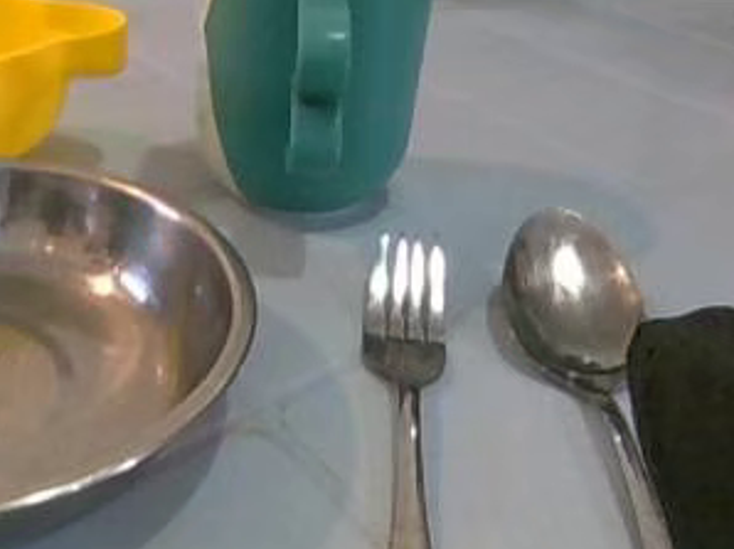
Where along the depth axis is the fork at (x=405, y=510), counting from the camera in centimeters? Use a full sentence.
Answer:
The distance from the camera to the fork at (x=405, y=510) comes out to 22.3 cm.
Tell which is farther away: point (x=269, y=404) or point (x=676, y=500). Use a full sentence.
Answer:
Of point (x=269, y=404) and point (x=676, y=500), the more distant from the viewpoint is point (x=269, y=404).
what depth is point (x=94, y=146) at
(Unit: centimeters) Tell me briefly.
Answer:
Point (x=94, y=146) sits 37.9 cm from the camera.
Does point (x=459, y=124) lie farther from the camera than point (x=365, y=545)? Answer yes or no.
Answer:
Yes
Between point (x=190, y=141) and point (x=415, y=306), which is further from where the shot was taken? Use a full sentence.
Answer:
Between point (x=415, y=306) and point (x=190, y=141), the object deeper in the scene is point (x=190, y=141).
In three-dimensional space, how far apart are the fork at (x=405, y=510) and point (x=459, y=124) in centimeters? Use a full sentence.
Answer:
Measured point to point, the fork at (x=405, y=510) and point (x=459, y=124) are 25.1 cm apart.
